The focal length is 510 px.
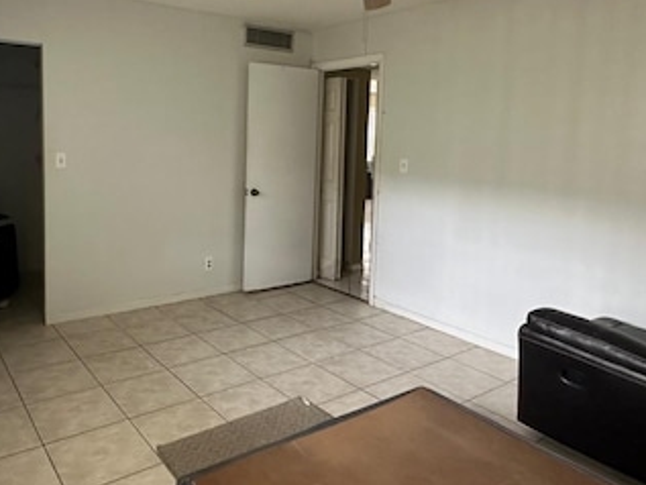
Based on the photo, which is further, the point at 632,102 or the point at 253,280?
the point at 253,280

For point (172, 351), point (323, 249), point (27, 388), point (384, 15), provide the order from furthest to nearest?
point (323, 249), point (384, 15), point (172, 351), point (27, 388)

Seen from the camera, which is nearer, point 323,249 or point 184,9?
point 184,9

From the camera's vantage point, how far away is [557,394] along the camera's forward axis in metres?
2.63

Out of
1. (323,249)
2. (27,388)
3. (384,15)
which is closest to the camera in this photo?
(27,388)

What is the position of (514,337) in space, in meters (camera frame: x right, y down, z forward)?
(1.23, 0.59, 3.80)

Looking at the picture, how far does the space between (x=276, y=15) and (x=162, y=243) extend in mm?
2149

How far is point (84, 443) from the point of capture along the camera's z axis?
2.37 meters

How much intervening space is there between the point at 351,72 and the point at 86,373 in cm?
363

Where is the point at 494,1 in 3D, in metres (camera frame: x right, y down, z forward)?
(1.12, -1.66, 3.51)

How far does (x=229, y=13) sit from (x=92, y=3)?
1132 millimetres

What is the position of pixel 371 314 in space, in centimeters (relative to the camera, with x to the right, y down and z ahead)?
(34, 55, 440)

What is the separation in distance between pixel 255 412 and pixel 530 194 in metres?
2.23

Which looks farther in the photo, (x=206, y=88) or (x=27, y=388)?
(x=206, y=88)

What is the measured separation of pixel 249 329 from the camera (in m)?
3.90

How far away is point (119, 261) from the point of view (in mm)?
3909

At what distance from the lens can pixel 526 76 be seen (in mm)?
3467

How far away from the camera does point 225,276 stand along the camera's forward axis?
15.3 ft

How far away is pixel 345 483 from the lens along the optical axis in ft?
6.00

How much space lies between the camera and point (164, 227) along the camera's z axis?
4.13 m

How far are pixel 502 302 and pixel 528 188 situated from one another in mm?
803

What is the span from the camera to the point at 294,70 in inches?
178

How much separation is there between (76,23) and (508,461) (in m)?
3.57
